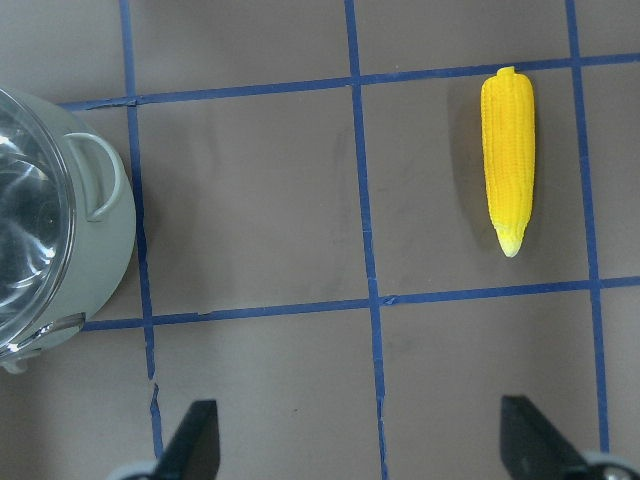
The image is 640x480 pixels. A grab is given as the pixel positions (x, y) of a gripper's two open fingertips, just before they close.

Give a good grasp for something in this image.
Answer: [[470, 165], [536, 162]]

